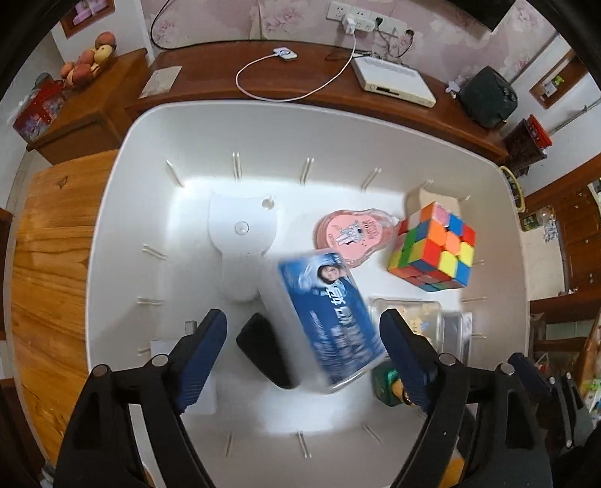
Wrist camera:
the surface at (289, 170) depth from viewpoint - 18.8 centimeters.
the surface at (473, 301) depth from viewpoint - 18.4 centimeters.
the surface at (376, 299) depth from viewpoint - 18.7 centimeters.
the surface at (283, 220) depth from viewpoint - 19.2 centimeters.
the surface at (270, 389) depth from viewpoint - 15.5 centimeters.
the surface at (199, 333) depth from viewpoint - 8.9 centimeters.
